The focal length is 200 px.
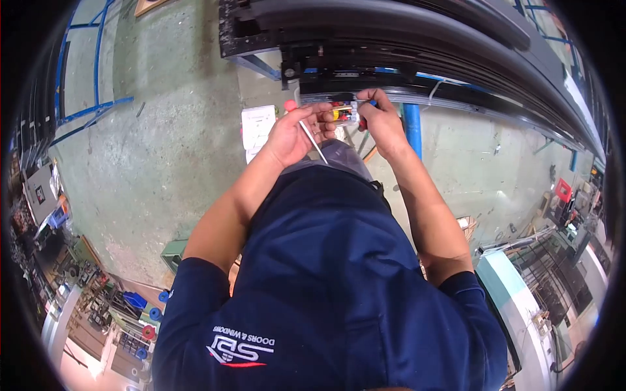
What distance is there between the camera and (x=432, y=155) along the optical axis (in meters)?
1.325

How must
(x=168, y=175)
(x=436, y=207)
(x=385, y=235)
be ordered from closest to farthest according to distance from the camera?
(x=385, y=235) < (x=436, y=207) < (x=168, y=175)

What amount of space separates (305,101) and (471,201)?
6.426 ft

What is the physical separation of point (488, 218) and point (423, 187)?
2.323m

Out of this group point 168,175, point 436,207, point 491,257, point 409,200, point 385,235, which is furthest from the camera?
point 491,257

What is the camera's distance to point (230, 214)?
31.5cm

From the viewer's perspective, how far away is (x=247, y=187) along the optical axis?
33.6cm

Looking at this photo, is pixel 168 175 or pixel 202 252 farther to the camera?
pixel 168 175

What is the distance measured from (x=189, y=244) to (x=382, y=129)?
374 millimetres

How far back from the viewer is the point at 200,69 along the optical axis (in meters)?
0.952

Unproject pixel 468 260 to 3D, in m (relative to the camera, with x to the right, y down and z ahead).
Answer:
(0.277, 0.107, 0.263)

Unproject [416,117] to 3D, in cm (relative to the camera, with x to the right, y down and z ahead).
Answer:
(30.8, -24.3, 49.8)

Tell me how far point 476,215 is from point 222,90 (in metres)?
2.571

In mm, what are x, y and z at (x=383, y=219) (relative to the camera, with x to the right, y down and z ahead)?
(107, 30, 284)

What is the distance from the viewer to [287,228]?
0.883ft

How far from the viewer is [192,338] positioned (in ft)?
0.462

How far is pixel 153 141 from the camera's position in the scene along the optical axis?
1.156 m

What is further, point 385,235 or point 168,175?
point 168,175

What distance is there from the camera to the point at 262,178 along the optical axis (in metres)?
0.352

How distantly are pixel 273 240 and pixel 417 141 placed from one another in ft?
1.674

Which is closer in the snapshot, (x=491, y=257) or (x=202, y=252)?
(x=202, y=252)

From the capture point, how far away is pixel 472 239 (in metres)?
1.839

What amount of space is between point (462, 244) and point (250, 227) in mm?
387
